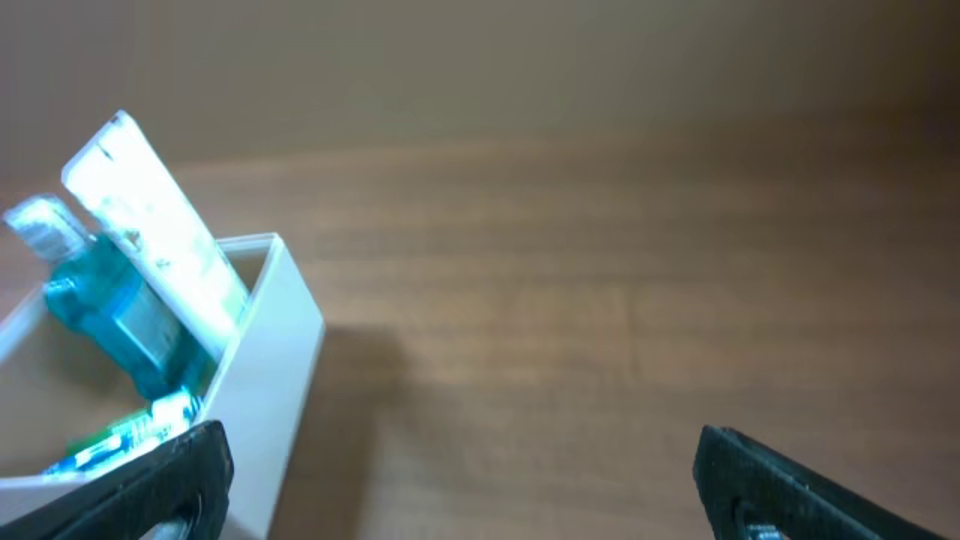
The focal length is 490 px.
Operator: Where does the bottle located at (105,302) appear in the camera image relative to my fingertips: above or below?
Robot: In the camera image, the bottle located at (105,302) is above the fingertips.
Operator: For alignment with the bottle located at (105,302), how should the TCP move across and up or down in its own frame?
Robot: Move 24.9 cm to the left and 8.3 cm down.
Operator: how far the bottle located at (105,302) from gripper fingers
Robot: Looks like 33.6 cm.
